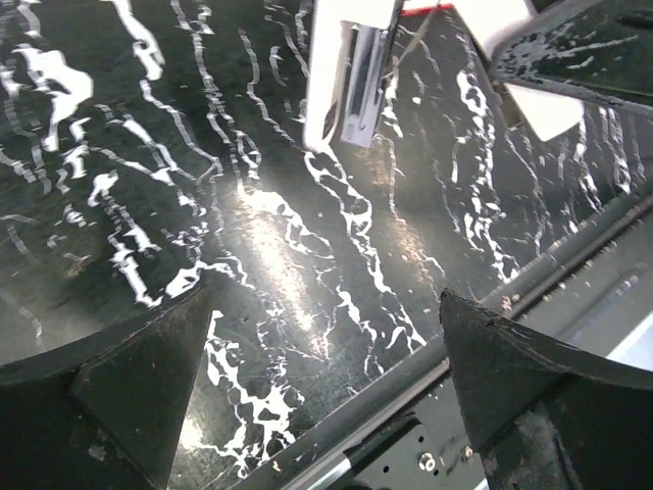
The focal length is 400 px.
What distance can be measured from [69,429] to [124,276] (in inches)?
7.84

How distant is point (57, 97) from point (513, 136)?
0.37 metres

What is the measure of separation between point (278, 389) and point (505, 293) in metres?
0.25

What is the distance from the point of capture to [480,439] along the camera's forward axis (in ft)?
0.37

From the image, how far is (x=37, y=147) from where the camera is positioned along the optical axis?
228mm

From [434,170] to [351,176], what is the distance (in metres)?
0.08

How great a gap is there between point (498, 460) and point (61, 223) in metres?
0.25

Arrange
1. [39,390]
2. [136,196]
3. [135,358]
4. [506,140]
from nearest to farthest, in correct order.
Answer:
[39,390], [135,358], [136,196], [506,140]

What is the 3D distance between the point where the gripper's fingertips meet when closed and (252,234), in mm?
147

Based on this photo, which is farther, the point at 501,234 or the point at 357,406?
the point at 501,234

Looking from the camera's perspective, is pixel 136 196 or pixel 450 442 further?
pixel 450 442

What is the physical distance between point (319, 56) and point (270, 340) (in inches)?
7.99

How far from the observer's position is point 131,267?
252 mm

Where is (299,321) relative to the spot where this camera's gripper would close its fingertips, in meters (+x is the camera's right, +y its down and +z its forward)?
(-0.020, 0.036, 0.154)

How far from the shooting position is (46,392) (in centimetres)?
6.4

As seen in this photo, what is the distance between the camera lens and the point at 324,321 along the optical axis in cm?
31.2

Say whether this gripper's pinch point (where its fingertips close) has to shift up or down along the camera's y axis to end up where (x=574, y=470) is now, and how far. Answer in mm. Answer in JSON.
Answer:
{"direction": "down", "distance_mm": 20}

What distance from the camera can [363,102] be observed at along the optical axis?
16.7cm

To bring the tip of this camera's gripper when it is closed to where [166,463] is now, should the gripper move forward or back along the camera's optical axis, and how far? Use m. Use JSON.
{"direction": "back", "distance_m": 0.036}

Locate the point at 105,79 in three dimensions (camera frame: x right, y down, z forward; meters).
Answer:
(-0.135, -0.103, 0.240)

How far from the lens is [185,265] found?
266 mm

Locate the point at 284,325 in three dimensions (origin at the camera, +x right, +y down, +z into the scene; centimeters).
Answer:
(-3.3, 5.7, 29.9)

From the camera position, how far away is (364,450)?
1.096ft

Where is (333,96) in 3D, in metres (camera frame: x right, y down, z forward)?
(0.002, -0.066, 0.171)

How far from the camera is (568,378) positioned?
7.3 cm

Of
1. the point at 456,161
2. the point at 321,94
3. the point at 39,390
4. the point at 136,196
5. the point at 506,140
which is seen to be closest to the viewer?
the point at 39,390

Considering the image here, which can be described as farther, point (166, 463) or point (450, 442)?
point (450, 442)
